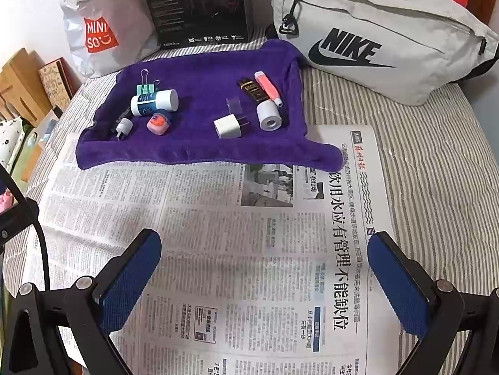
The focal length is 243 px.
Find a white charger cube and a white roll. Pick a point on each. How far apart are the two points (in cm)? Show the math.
White charger cube: at (227, 127), depth: about 30.9 cm
White roll: at (270, 116), depth: about 31.1 cm
Difference in the image plane: about 5.7 cm
Depth difference = 31.1 - 30.9 = 0.2 cm
Total distance = sqrt(difference in the image plane^2 + depth difference^2) = sqrt(5.7^2 + 0.2^2) = 5.7 cm
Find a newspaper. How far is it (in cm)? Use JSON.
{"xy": [220, 248], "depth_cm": 24.9}
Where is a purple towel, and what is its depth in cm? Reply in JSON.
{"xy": [197, 150], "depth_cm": 29.7}
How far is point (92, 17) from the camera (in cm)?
31.7
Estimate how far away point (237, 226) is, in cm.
26.5
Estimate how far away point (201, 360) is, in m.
0.181
